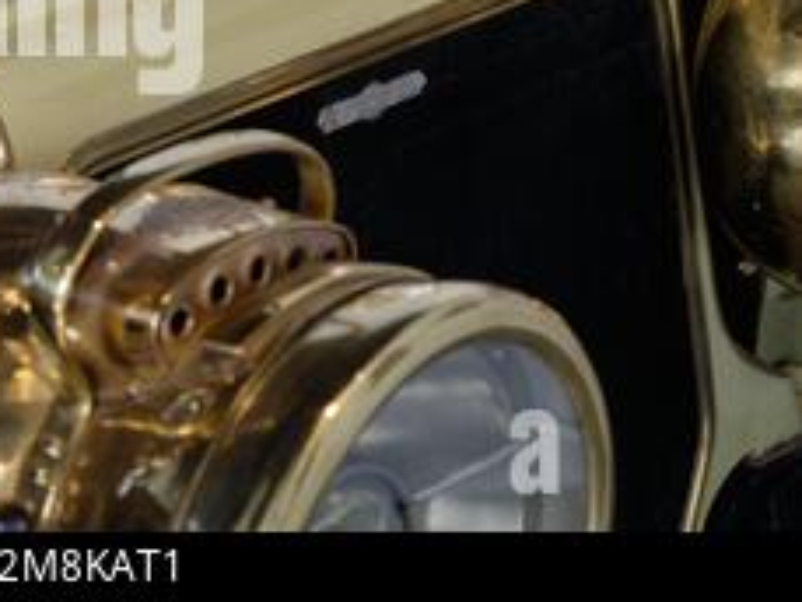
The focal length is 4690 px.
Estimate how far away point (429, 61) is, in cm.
238.0
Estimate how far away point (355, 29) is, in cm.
233.1
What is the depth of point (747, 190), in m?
2.57
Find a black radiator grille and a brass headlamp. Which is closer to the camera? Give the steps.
Black radiator grille: at (537, 194), depth ~ 247.8 cm
Brass headlamp: at (190, 365), depth ~ 189.7 cm
Depths: 189.7 < 247.8
Closer to the camera: brass headlamp
